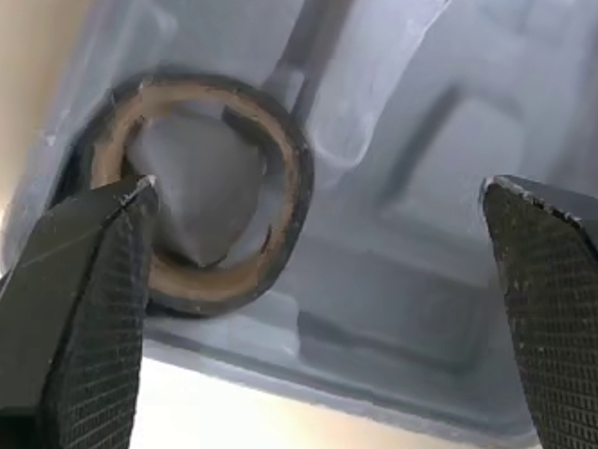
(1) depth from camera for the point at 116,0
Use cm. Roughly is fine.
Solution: Somewhere near 12 centimeters.
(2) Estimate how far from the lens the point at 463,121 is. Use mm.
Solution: That's 153 millimeters.
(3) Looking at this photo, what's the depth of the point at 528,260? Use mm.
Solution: Roughly 94 millimeters from the viewpoint.
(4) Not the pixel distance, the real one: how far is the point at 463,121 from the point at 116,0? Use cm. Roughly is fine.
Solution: It comes to 8 centimeters.
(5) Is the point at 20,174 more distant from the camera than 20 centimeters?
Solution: Nope.
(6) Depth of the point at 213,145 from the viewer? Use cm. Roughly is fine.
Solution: Looks like 13 centimeters.
